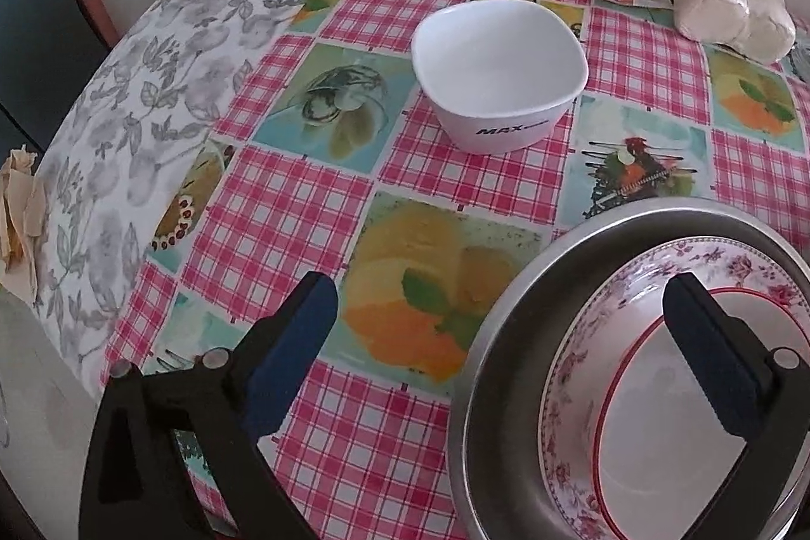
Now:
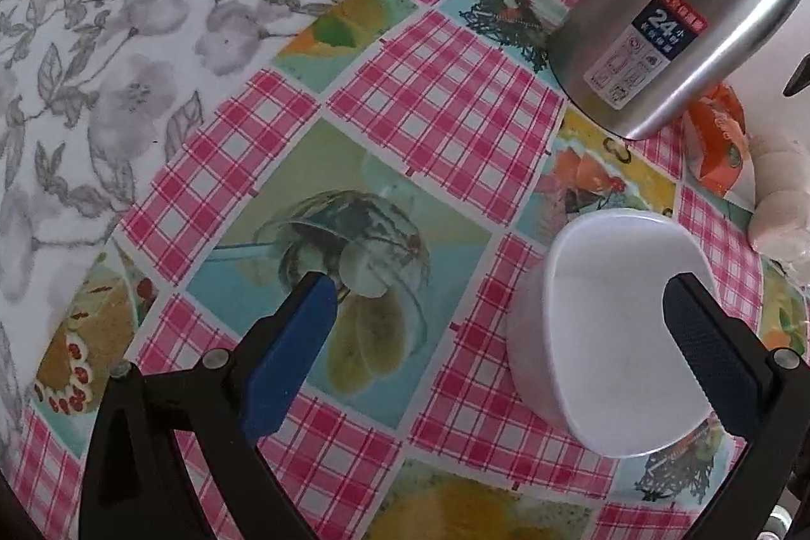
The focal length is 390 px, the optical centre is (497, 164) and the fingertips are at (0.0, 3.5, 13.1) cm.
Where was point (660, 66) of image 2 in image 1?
out of view
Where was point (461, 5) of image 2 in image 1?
out of view
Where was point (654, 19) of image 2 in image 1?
out of view
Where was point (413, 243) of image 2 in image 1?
[376, 79]
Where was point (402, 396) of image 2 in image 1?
[373, 155]
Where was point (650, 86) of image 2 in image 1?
out of view
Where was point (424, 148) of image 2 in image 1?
[377, 35]
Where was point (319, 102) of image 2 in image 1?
[314, 36]
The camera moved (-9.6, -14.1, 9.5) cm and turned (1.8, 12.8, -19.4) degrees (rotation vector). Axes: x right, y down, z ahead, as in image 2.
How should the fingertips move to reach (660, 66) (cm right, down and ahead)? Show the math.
In image 1: out of view, so can't triangulate
Depth ≈ 23.6 cm
Right of the camera ≈ 10.8 cm
Down from the camera ≈ -6.4 cm
From the fingertips = (right, down, depth) − fingertips = (10.8, -6.4, 23.6) − (0.0, 3.5, 13.1) = (10.8, -9.9, 10.5) cm
Between the fingers? no
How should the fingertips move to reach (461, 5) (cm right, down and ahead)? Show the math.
In image 1: out of view, so can't triangulate
Depth ≈ 28.9 cm
Right of the camera ≈ -2.8 cm
Down from the camera ≈ -12.5 cm
From the fingertips = (right, down, depth) − fingertips = (-2.8, -12.5, 28.9) − (0.0, 3.5, 13.1) = (-2.8, -16.0, 15.8) cm
Between the fingers? no
